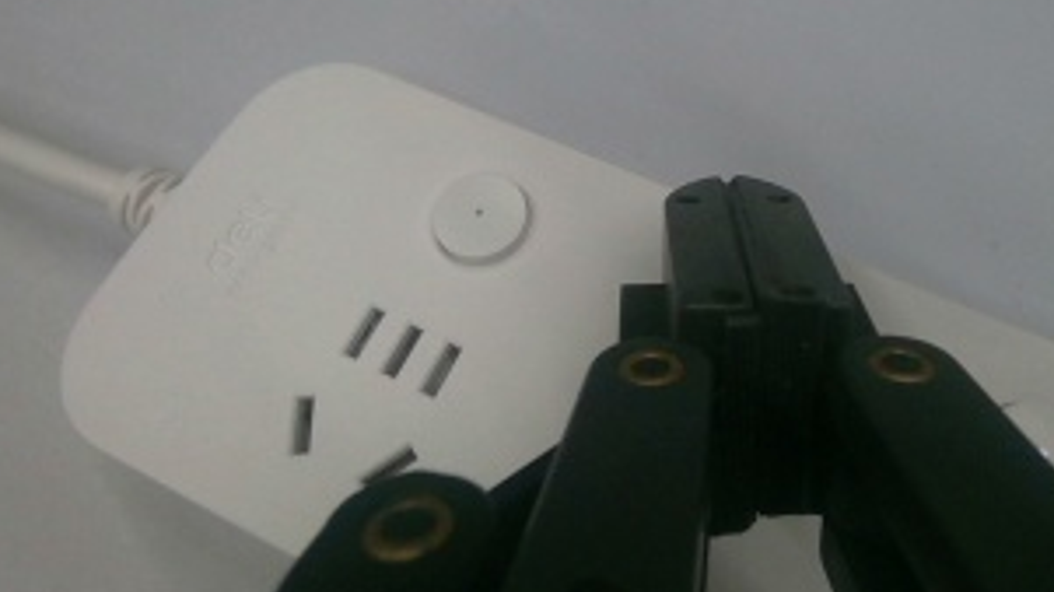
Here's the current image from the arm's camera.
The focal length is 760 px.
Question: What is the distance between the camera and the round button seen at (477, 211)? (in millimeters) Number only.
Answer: 113

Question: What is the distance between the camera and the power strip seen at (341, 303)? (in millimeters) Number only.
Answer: 108

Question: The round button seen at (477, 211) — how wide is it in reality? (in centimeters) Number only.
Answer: 1.4

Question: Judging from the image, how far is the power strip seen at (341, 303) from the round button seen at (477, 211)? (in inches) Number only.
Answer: 0.9

